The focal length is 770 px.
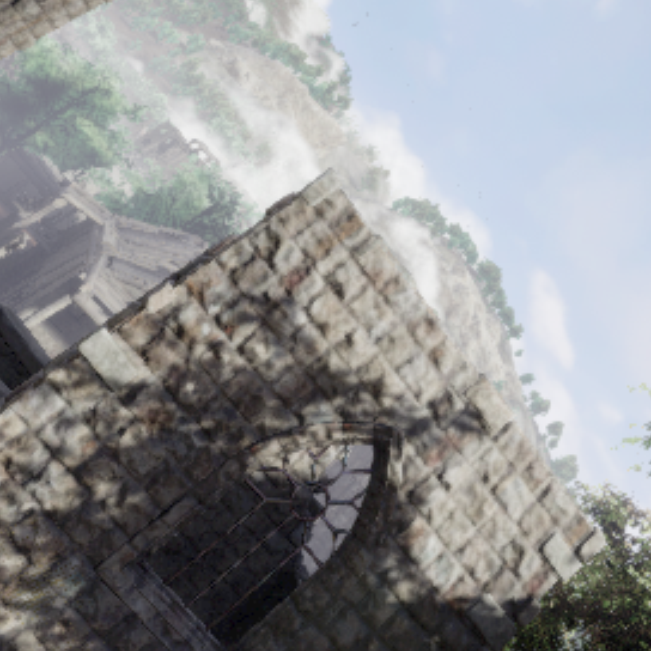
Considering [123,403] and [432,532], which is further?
[432,532]

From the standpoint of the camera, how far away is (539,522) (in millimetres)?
9864

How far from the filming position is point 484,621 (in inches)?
386

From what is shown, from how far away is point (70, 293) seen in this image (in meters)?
35.1

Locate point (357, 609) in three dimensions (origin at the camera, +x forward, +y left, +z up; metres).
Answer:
(9.62, -0.49, -3.32)

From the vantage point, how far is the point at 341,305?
927 centimetres

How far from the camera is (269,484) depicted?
49.3 ft

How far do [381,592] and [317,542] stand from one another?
42.1m

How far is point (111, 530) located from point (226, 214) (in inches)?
1885

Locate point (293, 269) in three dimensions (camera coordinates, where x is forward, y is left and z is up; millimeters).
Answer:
(9156, 300, 687)

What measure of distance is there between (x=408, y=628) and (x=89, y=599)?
11.7ft

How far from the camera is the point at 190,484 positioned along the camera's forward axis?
922 cm

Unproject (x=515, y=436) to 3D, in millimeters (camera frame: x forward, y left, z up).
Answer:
(9722, -2482, -1412)

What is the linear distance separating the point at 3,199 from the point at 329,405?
181ft

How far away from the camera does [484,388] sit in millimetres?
9597

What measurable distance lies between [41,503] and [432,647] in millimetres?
4770

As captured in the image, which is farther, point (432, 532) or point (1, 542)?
point (432, 532)

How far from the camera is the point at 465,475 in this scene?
9668 mm

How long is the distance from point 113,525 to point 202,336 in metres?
2.18

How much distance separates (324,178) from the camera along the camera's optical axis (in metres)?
9.06
